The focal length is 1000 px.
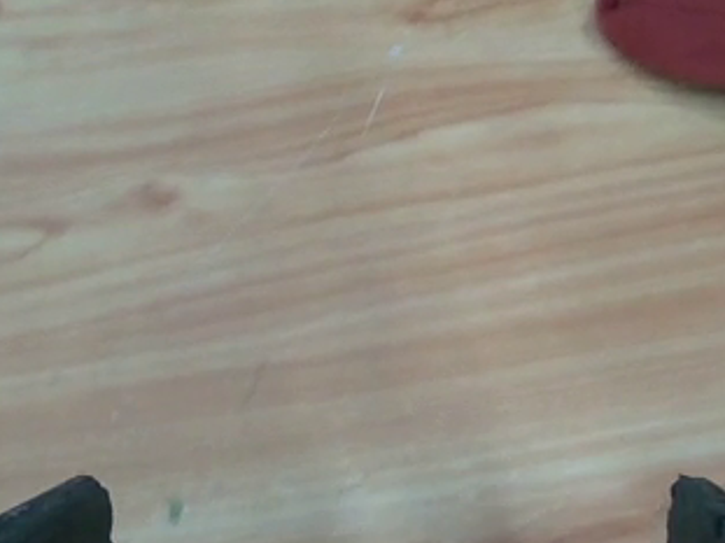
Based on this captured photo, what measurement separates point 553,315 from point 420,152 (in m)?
0.061

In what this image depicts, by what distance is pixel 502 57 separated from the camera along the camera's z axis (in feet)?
0.998

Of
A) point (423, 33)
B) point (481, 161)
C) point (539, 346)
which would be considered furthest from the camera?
point (423, 33)

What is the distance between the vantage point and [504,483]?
0.789 ft

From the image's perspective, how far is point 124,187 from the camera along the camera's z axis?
28.0 centimetres

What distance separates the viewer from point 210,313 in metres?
0.262

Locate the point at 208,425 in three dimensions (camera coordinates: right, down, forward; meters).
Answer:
(-0.037, 0.038, 0.247)

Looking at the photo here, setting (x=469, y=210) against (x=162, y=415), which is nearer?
(x=162, y=415)

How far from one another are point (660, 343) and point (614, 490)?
4.3cm

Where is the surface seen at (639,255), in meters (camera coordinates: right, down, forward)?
(0.076, -0.004, 0.272)

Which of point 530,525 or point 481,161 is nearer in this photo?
point 530,525

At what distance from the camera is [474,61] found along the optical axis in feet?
0.995

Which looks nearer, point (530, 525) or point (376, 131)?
point (530, 525)

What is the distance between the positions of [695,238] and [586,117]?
49mm

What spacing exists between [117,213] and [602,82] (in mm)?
145

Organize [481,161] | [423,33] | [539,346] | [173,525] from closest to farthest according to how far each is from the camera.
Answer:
[173,525]
[539,346]
[481,161]
[423,33]

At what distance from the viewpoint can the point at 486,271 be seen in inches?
10.60

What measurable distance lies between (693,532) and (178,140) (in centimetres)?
19.7

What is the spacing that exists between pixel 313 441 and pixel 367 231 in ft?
0.202

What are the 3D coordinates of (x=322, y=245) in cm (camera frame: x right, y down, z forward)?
(-1.0, -0.6, 27.2)

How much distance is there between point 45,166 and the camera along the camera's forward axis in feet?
0.928

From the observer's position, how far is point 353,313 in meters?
0.262

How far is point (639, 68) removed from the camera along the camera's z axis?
0.994 feet
